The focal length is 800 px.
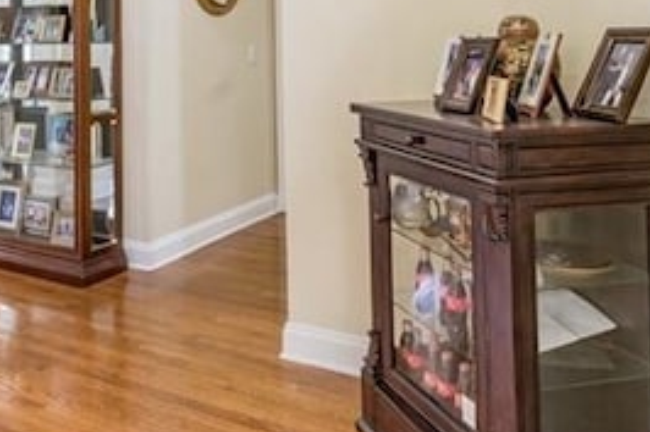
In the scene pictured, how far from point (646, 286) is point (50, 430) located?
1.66 m

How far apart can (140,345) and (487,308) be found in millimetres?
1692

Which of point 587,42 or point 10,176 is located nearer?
point 587,42

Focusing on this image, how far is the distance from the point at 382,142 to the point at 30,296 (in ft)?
7.15

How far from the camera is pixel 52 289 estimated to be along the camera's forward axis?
383 centimetres

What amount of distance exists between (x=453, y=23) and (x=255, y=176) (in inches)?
113

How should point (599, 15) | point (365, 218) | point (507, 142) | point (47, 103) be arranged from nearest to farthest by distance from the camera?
point (507, 142)
point (599, 15)
point (365, 218)
point (47, 103)

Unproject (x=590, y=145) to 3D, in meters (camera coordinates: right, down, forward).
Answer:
(0.55, -0.16, 1.82)

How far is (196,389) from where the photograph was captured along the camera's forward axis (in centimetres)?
275

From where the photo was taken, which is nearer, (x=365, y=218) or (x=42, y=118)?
(x=365, y=218)

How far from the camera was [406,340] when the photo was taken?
2.34 meters

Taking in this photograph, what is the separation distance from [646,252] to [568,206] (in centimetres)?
23

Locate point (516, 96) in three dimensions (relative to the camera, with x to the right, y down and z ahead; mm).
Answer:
(443, -292, 1996)

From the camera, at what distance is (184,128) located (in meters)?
4.44

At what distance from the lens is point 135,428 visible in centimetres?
245

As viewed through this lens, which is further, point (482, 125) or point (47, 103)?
point (47, 103)

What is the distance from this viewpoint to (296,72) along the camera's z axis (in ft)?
9.30

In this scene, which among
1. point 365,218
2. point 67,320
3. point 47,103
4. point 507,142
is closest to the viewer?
point 507,142

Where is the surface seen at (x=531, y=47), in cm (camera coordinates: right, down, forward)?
(49, -42, 203)

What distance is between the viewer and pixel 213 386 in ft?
9.11

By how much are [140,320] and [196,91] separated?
1623mm

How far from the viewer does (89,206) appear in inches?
157

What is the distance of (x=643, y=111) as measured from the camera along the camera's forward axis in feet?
6.74
